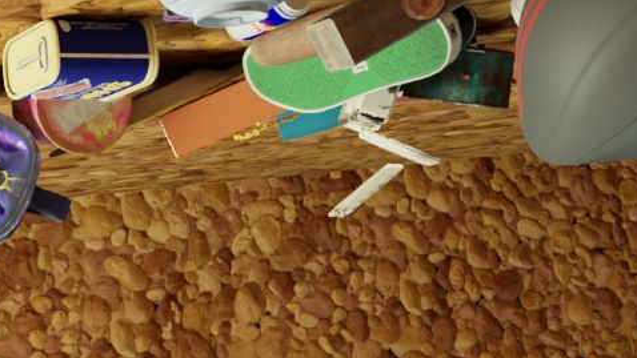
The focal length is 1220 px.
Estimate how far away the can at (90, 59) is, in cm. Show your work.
Edges: (2, 59), (159, 58)
True span across the line of sight ≈ 13.3 cm
Span in pixels = sqrt((159 - 2)^2 + (59 - 58)^2) = 157 px
Depth = focal length * true span / span in pixels = 1220 * 13.3 / 157 = 103.4 cm
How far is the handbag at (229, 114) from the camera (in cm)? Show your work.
Edges: (173, 154), (282, 108)
True span across the line of sight ≈ 12.0 cm
Span in pixels = sqrt((282 - 173)^2 + (154 - 108)^2) = 118 px
Depth = focal length * true span / span in pixels = 1220 * 12.0 / 118 = 124.1 cm
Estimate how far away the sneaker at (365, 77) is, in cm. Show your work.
Edges: (243, 75), (474, 32)
True span across the line of sight ≈ 21.4 cm
Span in pixels = sqrt((474 - 243)^2 + (75 - 32)^2) = 235 px
Depth = focal length * true span / span in pixels = 1220 * 21.4 / 235 = 111.1 cm
